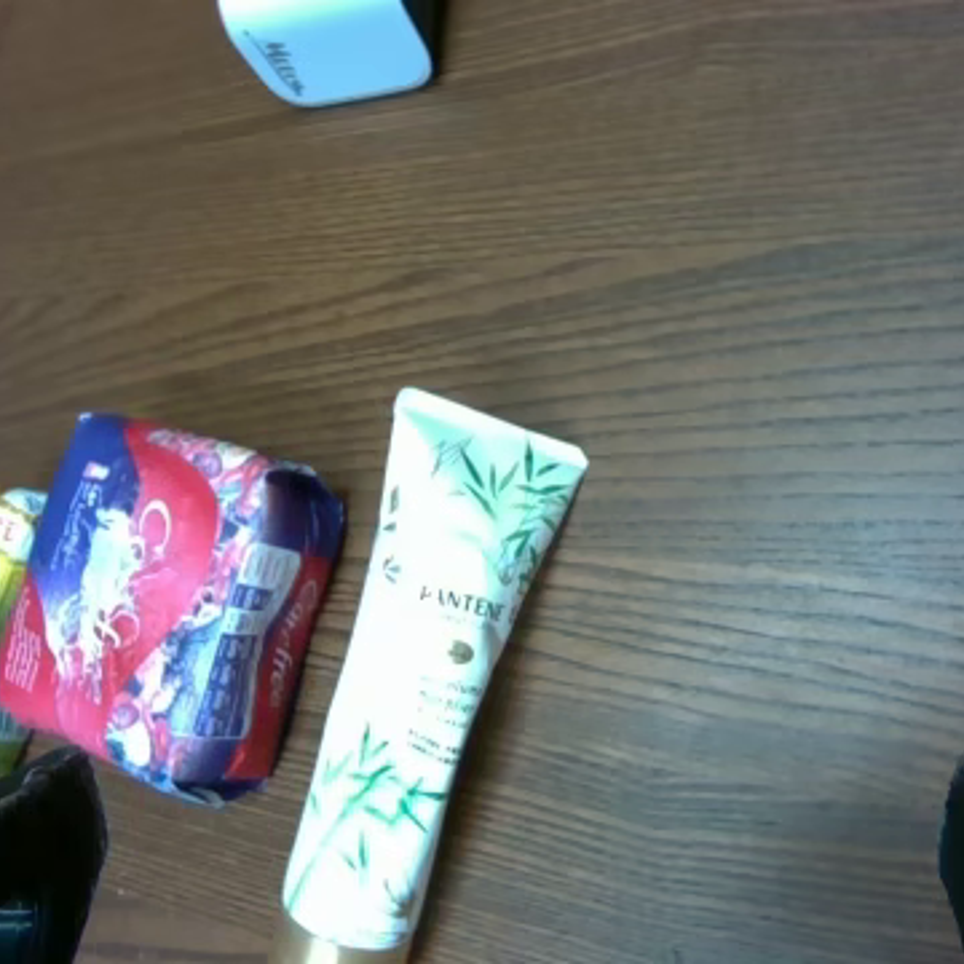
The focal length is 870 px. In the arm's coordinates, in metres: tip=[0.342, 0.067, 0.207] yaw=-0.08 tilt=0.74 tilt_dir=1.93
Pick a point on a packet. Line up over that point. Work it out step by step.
Packet: at (188, 526)
Going straight down, the gripper lands at: (750, 718)
Offset right in the picture ≈ -0.190 m
Offset up in the picture ≈ 0.066 m
Picture right, in the arm's axes = (cos(yaw), sin(yaw)) = (cos(-0.08), sin(-0.08)) = (0.997, -0.080)
Picture up, in the arm's axes = (-sin(yaw), cos(yaw)) = (0.080, 0.997)
Move = offset right · picture right + offset up · picture up = -0.190 · (0.997, -0.080) + 0.066 · (0.080, 0.997) = (-0.184, 0.081) m
Goal = tip + move = (0.342, 0.067) + (-0.184, 0.081) = (0.158, 0.148) m
Length of the move = √((-0.184)² + 0.081²) = 0.201 m
Lined up before moving (within 0.02 m)? 0.201 ≥ 0.02, so no
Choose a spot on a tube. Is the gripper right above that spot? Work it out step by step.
Tube: at (480, 483)
Going straight down, the gripper lands at: (750, 718)
Offset right in the picture ≈ -0.084 m
Offset up in the picture ≈ 0.079 m
Picture right, in the arm's axes = (cos(yaw), sin(yaw)) = (cos(-0.08), sin(-0.08)) = (0.997, -0.080)
Picture up, in the arm's axes = (-sin(yaw), cos(yaw)) = (0.080, 0.997)
Move = offset right · picture right + offset up · picture up = -0.084 · (0.997, -0.080) + 0.079 · (0.080, 0.997) = (-0.077, 0.085) m
Goal = tip + move = (0.342, 0.067) + (-0.077, 0.085) = (0.265, 0.152) m
Length of the move = √((-0.077)² + 0.085²) = 0.115 m
Lined up (within 0.02 m)? 0.115 ≥ 0.02, so no
